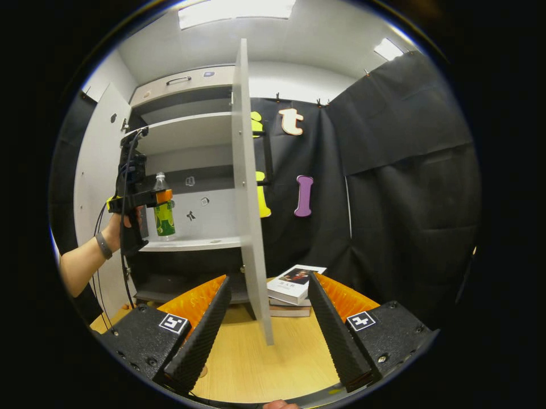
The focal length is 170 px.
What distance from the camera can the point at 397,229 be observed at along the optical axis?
32.26 inches

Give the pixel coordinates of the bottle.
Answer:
(163,210)

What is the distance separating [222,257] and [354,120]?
1332 mm

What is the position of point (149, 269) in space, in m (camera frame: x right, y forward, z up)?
(-0.599, 0.604, -0.345)

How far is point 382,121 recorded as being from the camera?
0.763 meters

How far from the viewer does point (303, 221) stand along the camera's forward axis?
113.9 cm

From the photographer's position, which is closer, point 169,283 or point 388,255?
point 169,283

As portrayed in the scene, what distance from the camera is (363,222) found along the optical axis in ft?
3.581

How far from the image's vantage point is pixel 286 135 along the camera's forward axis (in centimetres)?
112.4

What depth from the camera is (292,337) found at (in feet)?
1.151

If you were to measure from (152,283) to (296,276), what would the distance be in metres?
0.634

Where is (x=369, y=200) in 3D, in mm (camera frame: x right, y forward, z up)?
(658, 1027, 42)

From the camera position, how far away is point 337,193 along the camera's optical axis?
1.198 m

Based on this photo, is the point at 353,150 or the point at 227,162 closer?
the point at 227,162

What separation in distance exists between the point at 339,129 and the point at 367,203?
683mm

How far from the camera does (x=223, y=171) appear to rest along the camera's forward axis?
29.76 inches

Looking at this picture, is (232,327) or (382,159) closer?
(232,327)

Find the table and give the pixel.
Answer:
(252, 363)

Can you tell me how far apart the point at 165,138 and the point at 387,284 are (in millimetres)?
1546
